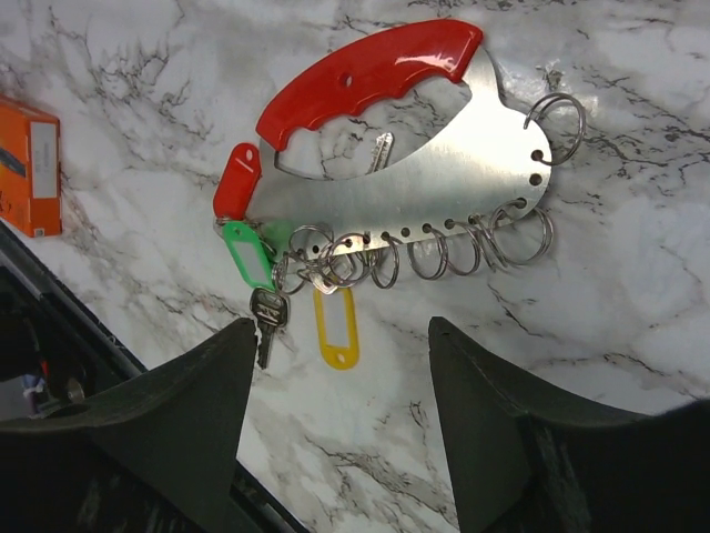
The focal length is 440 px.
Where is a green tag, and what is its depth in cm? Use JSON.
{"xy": [242, 241], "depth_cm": 22.5}
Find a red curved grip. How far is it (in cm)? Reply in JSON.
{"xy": [378, 67], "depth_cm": 18.1}
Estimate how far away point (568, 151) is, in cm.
15.2
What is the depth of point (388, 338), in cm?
20.9
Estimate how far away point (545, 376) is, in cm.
17.1
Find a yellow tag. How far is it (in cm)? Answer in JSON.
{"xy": [336, 321], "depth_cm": 22.4}
